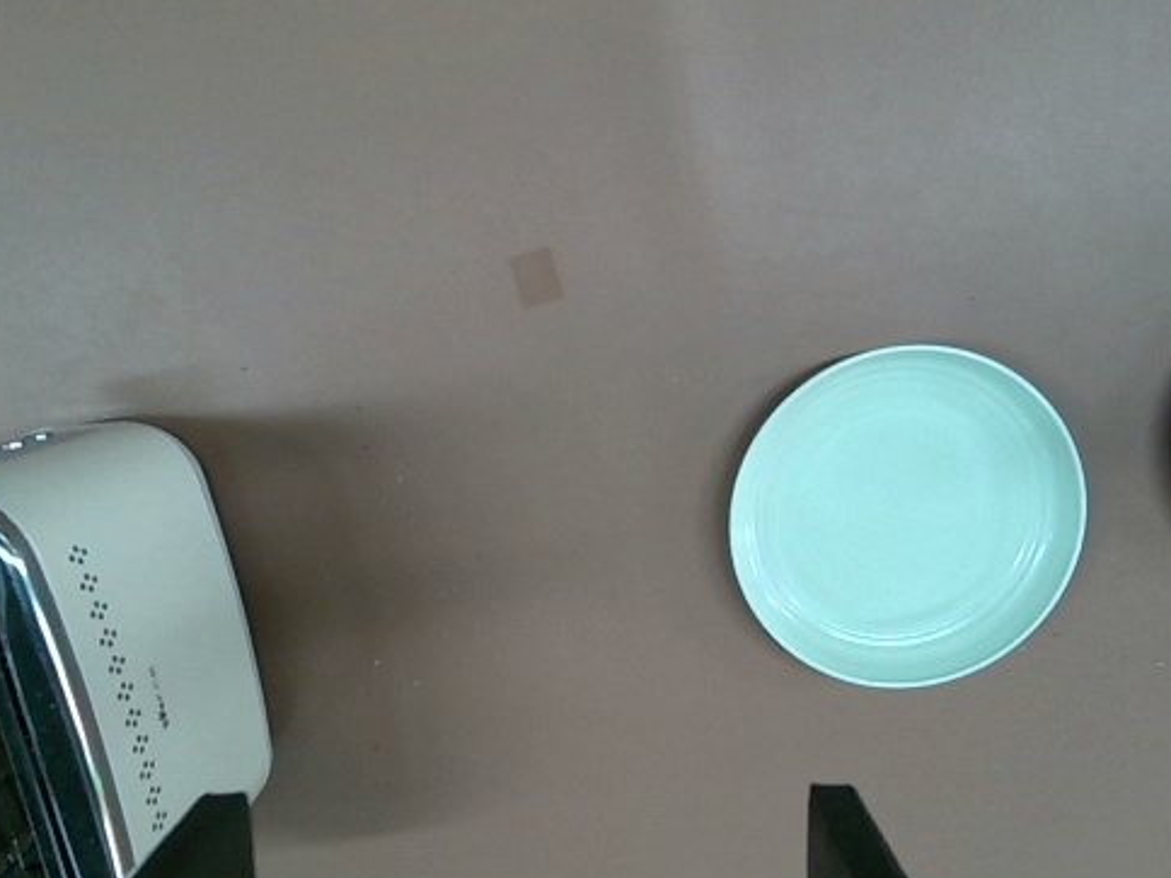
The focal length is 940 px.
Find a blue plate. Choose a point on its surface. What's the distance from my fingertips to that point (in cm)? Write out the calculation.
Where the fingertips would meet: at (536, 809), depth ~ 16.4 cm
Blue plate: at (908, 511), depth ~ 54.0 cm
Forward = object depth - fingertip depth = 54.0 - 16.4 = 37.6 cm
Right of the fingertips ~ 19.1 cm
Down from the fingertips ~ -3.0 cm
Straight-line distance = sqrt(forward**2 + right**2 + down**2) = sqrt(37.6**2 + 19.1**2 + (-3.0)**2) = 42.3 cm
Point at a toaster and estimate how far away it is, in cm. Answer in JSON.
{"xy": [37, 579], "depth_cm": 38.1}
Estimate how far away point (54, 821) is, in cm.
39.7
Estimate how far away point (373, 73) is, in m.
0.504
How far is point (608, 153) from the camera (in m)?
0.510
